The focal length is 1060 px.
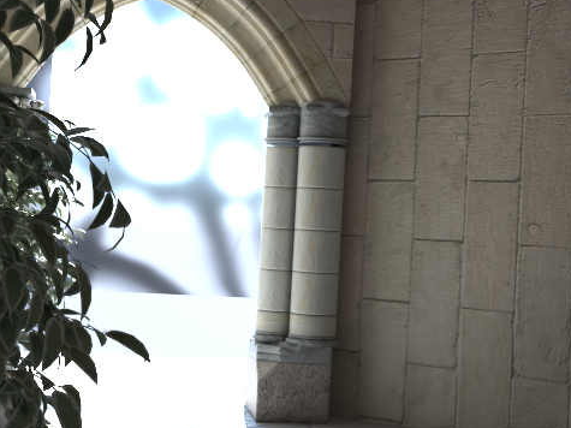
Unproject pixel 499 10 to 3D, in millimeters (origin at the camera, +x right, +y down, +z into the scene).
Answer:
(1128, -1073, 5612)

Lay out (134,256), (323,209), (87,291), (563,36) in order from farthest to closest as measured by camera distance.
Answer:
(134,256) → (323,209) → (563,36) → (87,291)

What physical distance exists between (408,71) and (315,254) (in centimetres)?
114

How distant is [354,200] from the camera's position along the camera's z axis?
6.09 m

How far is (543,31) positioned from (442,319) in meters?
1.60

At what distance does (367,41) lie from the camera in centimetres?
609

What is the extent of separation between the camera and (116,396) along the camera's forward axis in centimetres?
642

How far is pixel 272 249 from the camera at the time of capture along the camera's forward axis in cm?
596

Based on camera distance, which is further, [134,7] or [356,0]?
[134,7]

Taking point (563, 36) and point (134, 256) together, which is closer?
point (563, 36)

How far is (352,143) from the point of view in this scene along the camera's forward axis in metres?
6.11

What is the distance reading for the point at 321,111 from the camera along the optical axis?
5.82 meters

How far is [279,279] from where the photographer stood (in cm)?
595

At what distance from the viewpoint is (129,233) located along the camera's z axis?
24.7 feet

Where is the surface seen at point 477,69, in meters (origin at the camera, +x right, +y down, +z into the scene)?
(1.02, -0.77, 5.67)

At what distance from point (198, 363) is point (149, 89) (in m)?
2.18

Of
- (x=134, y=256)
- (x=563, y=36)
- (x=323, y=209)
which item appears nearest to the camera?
(x=563, y=36)

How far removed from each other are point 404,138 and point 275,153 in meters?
0.72

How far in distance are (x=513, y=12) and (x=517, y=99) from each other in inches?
18.0

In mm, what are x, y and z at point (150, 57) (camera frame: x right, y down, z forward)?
(-953, -1111, 7587)

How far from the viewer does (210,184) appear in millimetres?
7635

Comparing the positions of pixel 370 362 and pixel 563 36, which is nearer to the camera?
pixel 563 36

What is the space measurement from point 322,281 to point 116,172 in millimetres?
2317
